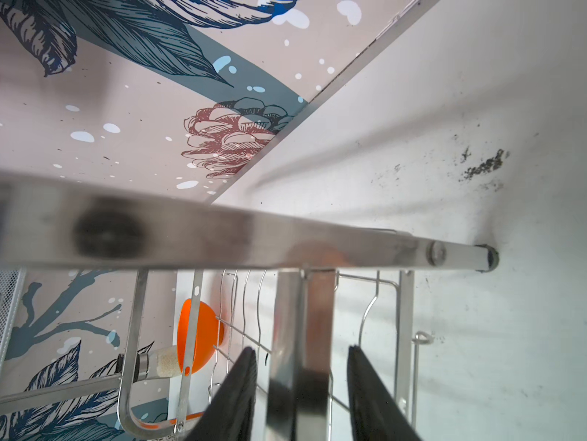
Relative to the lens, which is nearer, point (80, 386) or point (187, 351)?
point (80, 386)

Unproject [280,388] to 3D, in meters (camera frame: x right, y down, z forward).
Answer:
(-0.003, 0.044, 0.070)

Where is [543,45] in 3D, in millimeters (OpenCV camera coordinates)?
(151, -99, 143)

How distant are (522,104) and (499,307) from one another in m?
0.12

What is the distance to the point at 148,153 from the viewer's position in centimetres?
47.7

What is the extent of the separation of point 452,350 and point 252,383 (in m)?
0.15

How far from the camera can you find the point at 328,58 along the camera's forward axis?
29.7cm

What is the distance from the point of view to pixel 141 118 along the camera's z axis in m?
0.39

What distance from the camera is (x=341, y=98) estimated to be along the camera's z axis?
27.7 centimetres

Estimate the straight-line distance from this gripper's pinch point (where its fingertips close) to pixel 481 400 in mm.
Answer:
136

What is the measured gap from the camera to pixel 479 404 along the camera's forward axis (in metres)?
0.15

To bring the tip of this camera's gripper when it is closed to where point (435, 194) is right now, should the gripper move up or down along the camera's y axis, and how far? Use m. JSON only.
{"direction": "up", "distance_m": 0.067}

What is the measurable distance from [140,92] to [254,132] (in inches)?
6.56

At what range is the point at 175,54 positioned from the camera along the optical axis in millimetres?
297

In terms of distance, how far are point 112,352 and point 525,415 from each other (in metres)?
0.84

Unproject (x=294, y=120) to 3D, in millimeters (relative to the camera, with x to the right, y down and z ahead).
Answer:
(2, -143, 378)

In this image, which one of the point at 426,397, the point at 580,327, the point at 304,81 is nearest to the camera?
the point at 580,327

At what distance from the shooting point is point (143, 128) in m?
0.41

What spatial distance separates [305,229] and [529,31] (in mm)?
201

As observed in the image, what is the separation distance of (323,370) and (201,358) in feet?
1.31

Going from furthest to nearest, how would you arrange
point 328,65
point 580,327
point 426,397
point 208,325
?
point 208,325
point 328,65
point 426,397
point 580,327

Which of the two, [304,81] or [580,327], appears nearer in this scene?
[580,327]

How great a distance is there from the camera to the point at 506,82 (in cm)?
15.5

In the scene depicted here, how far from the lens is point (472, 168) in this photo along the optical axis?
0.545ft

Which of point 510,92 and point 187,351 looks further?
point 187,351

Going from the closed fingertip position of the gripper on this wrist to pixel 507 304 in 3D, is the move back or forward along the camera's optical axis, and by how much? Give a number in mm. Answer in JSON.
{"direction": "forward", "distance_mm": 49}

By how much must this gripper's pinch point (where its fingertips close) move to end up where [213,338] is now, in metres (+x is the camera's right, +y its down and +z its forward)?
(-0.134, 0.134, 0.323)
